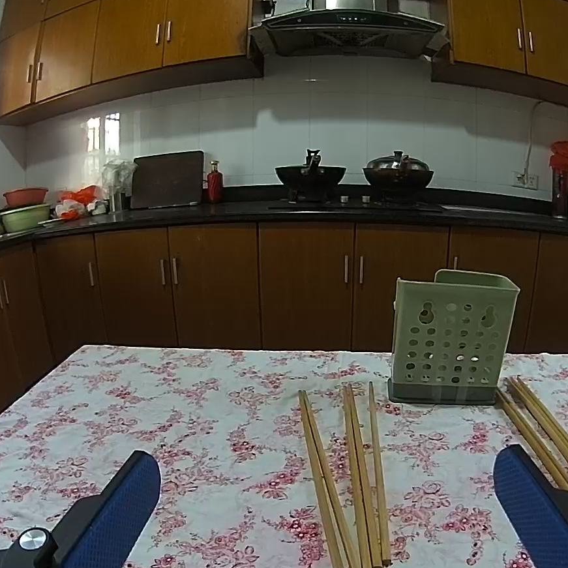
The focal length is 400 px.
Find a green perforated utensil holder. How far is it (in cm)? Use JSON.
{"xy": [453, 323], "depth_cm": 41.3}
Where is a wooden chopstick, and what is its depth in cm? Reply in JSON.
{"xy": [373, 426], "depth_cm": 40.2}
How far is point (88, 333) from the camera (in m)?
1.676
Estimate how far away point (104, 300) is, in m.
1.616
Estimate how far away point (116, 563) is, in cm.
7.9
